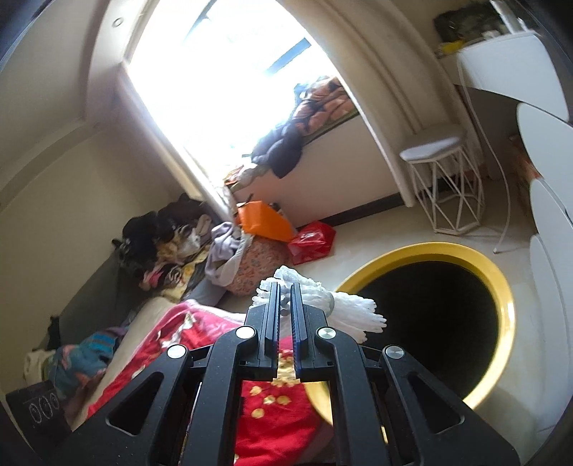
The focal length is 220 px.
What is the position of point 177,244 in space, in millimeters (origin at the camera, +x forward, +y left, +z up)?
(1732, 921, -78)

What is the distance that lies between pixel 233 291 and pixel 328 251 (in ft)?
2.589

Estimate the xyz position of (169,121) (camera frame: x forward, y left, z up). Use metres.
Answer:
(1.678, 1.096, 1.086)

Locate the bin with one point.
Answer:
[501,286]

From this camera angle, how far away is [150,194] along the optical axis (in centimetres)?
241.9

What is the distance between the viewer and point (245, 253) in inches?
60.06

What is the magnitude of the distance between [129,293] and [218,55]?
2694mm

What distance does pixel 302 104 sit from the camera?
1204 mm

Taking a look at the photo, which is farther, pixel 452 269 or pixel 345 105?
pixel 345 105

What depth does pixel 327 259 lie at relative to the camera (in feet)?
4.677

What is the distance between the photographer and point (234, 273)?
1.536 metres

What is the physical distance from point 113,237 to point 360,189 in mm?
2548

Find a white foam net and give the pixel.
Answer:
(344, 308)

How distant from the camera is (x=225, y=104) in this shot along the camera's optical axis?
212.8cm

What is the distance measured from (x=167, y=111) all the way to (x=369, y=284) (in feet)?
7.496

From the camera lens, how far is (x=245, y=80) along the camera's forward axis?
73.00 inches

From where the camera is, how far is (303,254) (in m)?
1.564

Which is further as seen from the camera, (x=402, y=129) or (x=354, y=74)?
(x=402, y=129)
